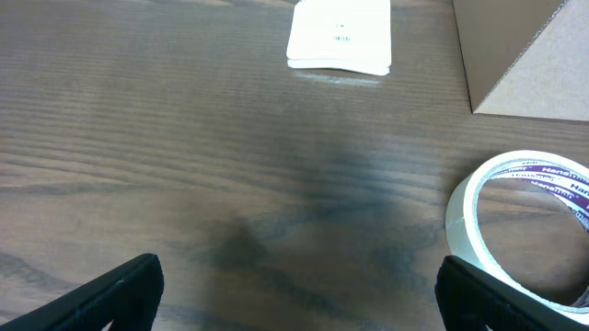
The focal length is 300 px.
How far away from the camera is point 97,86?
0.23 m

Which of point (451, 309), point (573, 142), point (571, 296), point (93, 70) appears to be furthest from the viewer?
point (93, 70)

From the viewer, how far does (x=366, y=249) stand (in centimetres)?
17.5

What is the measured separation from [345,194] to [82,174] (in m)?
0.18

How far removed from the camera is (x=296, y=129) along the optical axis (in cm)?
21.2

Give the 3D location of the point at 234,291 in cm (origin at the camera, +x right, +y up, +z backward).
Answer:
(-3.5, -7.0, -16.7)

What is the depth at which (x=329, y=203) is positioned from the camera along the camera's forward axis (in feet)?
0.61

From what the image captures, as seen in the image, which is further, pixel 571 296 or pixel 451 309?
pixel 571 296

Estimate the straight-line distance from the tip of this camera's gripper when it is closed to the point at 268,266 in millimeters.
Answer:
82

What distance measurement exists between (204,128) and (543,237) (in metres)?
0.23

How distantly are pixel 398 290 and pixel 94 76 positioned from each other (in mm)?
271

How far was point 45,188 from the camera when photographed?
19.7 centimetres

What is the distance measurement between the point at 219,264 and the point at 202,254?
0.041 ft

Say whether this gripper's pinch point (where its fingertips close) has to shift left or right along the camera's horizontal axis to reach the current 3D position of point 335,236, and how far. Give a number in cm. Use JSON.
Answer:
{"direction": "right", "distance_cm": 2.4}

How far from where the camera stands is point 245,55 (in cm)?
24.4

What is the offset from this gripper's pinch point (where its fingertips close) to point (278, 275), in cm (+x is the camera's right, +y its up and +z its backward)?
(-1.0, -2.9, -7.5)

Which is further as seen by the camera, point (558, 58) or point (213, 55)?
point (213, 55)

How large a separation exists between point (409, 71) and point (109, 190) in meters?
0.23

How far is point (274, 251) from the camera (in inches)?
6.92

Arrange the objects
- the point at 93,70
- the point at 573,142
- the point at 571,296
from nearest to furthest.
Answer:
the point at 571,296 → the point at 573,142 → the point at 93,70

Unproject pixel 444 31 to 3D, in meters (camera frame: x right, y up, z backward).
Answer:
(0.124, 0.114, -0.251)

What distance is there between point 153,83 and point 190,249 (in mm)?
138

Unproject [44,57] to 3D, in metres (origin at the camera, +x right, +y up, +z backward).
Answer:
(-0.213, 0.091, -0.249)

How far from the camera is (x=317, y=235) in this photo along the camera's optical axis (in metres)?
0.18

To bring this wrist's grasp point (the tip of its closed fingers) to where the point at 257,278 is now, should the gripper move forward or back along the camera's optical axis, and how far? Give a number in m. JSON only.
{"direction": "forward", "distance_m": 0.074}

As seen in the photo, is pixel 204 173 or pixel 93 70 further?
pixel 93 70

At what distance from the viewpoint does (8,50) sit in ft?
0.83
